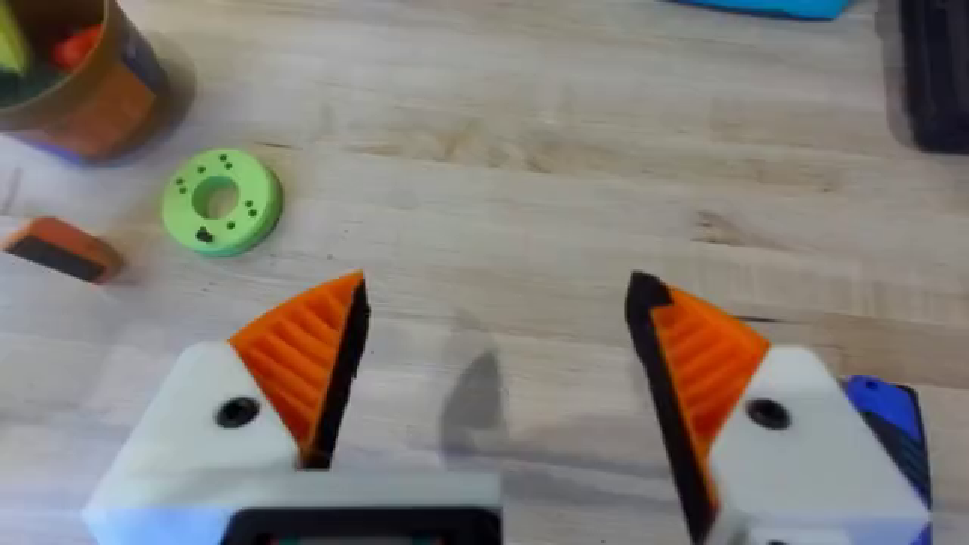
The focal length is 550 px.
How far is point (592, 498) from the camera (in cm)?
38.4
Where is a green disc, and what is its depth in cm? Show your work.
Location: (223, 235)
Edges: (181, 243), (260, 163)
Apparent size = √((260 - 181)² + (243 - 163)²) = 112 px
Physical size ≈ 8.6 cm
Distance from the camera = focal length × physical size / apparent size = 550 × 8.6 / 112 = 42.2 cm
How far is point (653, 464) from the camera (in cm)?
38.9
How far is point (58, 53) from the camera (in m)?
0.42
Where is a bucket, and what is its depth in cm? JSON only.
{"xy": [85, 120], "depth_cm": 41.0}
